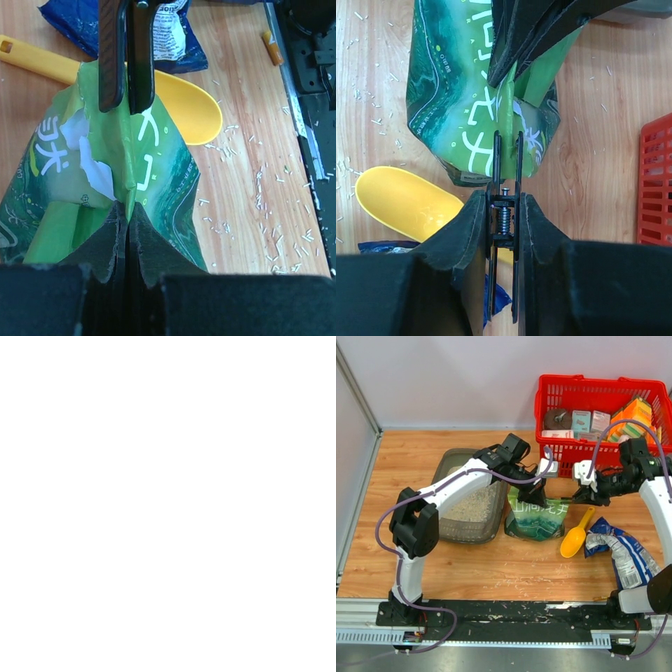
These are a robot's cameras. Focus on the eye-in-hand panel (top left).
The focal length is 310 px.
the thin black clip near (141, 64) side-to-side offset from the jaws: 5 millimetres to the right
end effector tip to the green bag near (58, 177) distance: 40 millimetres
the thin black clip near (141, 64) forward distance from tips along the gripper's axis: 23 millimetres
